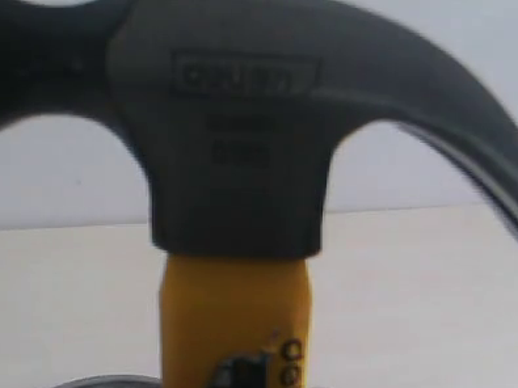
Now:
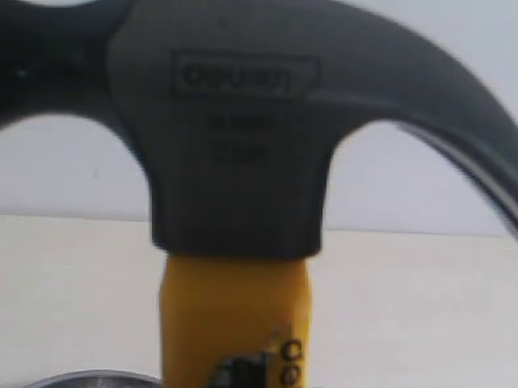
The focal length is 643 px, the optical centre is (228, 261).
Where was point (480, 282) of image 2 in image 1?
[482, 253]
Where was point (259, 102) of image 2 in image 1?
moved
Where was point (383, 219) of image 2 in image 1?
[378, 199]
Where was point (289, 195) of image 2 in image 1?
moved
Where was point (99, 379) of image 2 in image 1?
[103, 385]
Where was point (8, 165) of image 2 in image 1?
out of view
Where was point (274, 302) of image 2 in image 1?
moved
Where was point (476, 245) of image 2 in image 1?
[475, 217]
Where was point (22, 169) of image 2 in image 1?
[9, 184]
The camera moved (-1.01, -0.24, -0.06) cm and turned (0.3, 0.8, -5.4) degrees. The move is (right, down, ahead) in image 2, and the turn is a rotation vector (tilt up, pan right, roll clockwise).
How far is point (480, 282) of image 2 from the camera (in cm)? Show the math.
Match in image 1: (482, 253)
Lens distortion: small
Without the rotation = (482, 253) rotated by (-0.3, -0.8, 5.4) degrees = (471, 280)
Shift in x = 471 - 480 = -9 px, too small to triangulate
Estimated depth: about 70.9 cm
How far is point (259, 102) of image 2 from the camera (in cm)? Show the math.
Match in image 1: it moved, so can't triangulate
Estimated depth: about 8.1 cm
